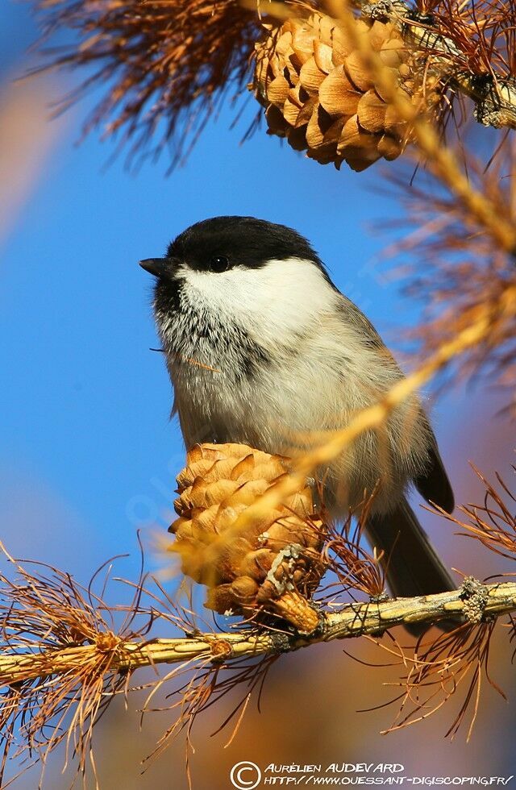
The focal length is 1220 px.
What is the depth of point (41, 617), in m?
0.232
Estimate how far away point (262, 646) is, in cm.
23.7
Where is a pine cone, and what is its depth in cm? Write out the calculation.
Position in the image: (336, 89)
Edges: (255, 56), (428, 107)
Span in the image = sqrt((428 - 255)^2 + (107 - 56)^2) = 180 px
Actual span: about 3.6 cm
Distance = focal length * actual span / span in the image = 1220 * 3.6 / 180 = 24.4 cm
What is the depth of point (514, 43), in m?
0.232
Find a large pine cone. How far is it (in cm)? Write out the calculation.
Position in the image: (247, 546)
Edges: (196, 446), (302, 631)
Span in the image = sqrt((302 - 196)^2 + (631 - 446)^2) = 213 px
Actual span: about 4.2 cm
Distance = focal length * actual span / span in the image = 1220 * 4.2 / 213 = 24.1 cm
